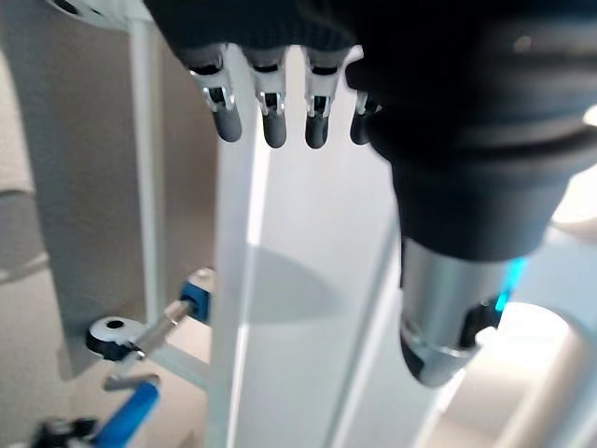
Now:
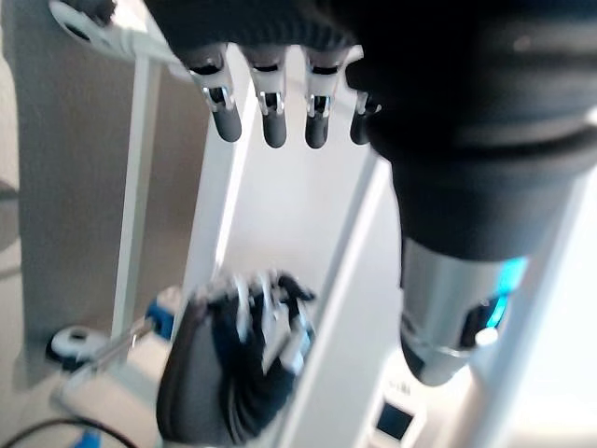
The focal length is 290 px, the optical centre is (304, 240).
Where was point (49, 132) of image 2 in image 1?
[53, 120]
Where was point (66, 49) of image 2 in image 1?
[56, 27]
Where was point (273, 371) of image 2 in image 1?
moved
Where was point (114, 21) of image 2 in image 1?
out of view
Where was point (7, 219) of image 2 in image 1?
[26, 216]
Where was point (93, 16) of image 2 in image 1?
out of view
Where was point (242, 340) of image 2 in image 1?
moved
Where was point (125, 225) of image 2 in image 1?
[144, 210]
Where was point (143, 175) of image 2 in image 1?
[154, 155]
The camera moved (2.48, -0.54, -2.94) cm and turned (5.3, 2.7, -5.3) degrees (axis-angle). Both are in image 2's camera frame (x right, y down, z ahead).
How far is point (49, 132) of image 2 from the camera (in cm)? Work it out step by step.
Same point in image 1: (53, 120)
Lens distortion: small
Without the rotation = (53, 120) rotated by (-5.3, -2.7, 5.3) degrees = (49, 123)
Disparity in y = 123 - 132 = -9 px, too small to triangulate
Depth: about 54.7 cm
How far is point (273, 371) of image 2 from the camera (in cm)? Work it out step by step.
Same point in image 1: it moved, so can't triangulate
Depth: about 22.1 cm
